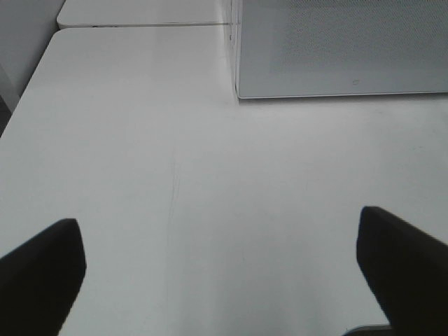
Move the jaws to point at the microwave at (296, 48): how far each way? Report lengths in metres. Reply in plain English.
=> About 0.109 meters to the right and 0.037 meters up.
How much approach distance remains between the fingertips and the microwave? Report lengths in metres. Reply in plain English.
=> 0.401 meters ahead.
